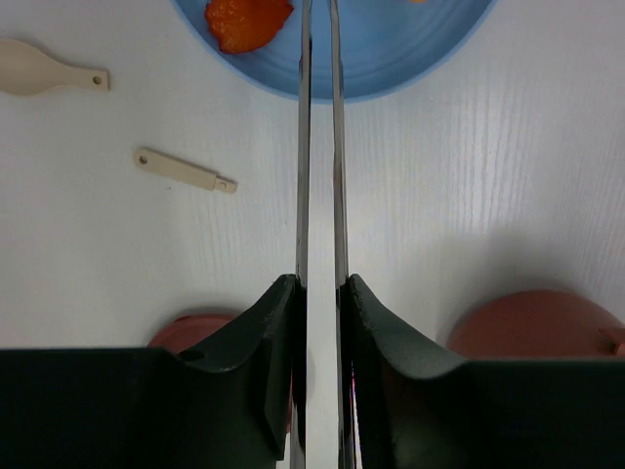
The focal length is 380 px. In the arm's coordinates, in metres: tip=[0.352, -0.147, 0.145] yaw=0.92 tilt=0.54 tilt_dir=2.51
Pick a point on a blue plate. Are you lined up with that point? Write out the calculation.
Blue plate: at (394, 39)
Where the gripper would land: (324, 201)
Error right in the picture ≈ 0.042 m
Error up in the picture ≈ 0.103 m
Picture right, in the arm's axes = (cos(yaw), sin(yaw)) = (cos(0.92), sin(0.92)) = (0.606, 0.796)
Picture up, in the arm's axes = (-sin(yaw), cos(yaw)) = (-0.796, 0.606)
Move = error right × picture right + error up × picture up = 0.042 × (0.606, 0.796) + 0.103 × (-0.796, 0.606) = (-0.057, 0.096) m
New position = tip + move = (0.352, -0.147) + (-0.057, 0.096) = (0.295, -0.051) m
Length of the move = √((-0.057)² + 0.096²) = 0.112 m
Lined up (within 0.02 m)? 0.112 ≥ 0.02, so no
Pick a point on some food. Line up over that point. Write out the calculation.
Food: at (244, 24)
Where the gripper would land: (324, 201)
Error right in the picture ≈ -0.044 m
Error up in the picture ≈ 0.109 m
Picture right, in the arm's axes = (cos(yaw), sin(yaw)) = (cos(0.92), sin(0.92)) = (0.606, 0.796)
Picture up, in the arm's axes = (-sin(yaw), cos(yaw)) = (-0.796, 0.606)
Move = error right × picture right + error up × picture up = -0.044 × (0.606, 0.796) + 0.109 × (-0.796, 0.606) = (-0.113, 0.031) m
New position = tip + move = (0.352, -0.147) + (-0.113, 0.031) = (0.239, -0.116) m
Length of the move = √((-0.113)² + 0.031²) = 0.117 m
Lined up already (within 0.02 m)? 0.117 ≥ 0.02, so no
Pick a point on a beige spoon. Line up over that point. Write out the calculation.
Beige spoon: at (29, 72)
Where the gripper would land: (324, 201)
Error right in the picture ≈ -0.186 m
Error up in the picture ≈ 0.087 m
Picture right, in the arm's axes = (cos(yaw), sin(yaw)) = (cos(0.92), sin(0.92)) = (0.606, 0.796)
Picture up, in the arm's axes = (-sin(yaw), cos(yaw)) = (-0.796, 0.606)
Move = error right × picture right + error up × picture up = -0.186 × (0.606, 0.796) + 0.087 × (-0.796, 0.606) = (-0.182, -0.095) m
New position = tip + move = (0.352, -0.147) + (-0.182, -0.095) = (0.170, -0.242) m
Length of the move = √((-0.182)² + (-0.095)²) = 0.205 m
Lined up already (within 0.02 m)? 0.205 ≥ 0.02, so no
